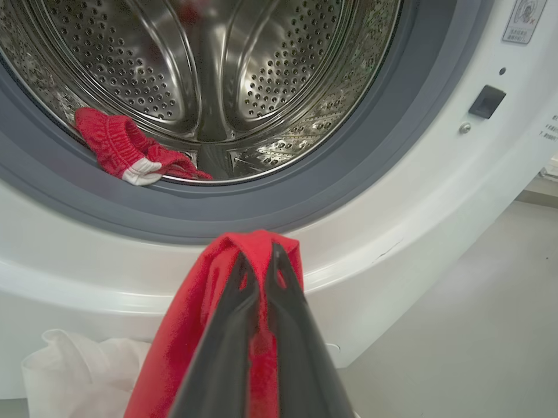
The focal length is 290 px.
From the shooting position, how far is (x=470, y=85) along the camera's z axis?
0.695 feet

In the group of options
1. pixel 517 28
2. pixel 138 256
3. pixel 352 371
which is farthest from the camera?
pixel 352 371

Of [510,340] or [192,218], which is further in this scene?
[510,340]

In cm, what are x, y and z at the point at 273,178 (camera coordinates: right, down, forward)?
(-0.6, -3.1, 29.7)

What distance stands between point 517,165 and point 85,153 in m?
0.38

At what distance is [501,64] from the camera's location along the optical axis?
20.3 cm

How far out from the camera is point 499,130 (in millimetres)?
232

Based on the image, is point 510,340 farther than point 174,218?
Yes

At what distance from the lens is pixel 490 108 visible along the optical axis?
0.727 ft

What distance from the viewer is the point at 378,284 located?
0.33m

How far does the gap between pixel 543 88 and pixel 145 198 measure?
32.7cm

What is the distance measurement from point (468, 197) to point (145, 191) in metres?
0.30

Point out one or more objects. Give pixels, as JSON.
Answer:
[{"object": "drum", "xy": [214, 69]}]

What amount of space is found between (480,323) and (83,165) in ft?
3.25

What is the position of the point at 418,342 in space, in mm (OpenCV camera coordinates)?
(329, 316, 660)

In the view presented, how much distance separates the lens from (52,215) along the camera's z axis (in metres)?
0.22

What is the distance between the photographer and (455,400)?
0.57m

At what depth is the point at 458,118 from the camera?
0.741 feet
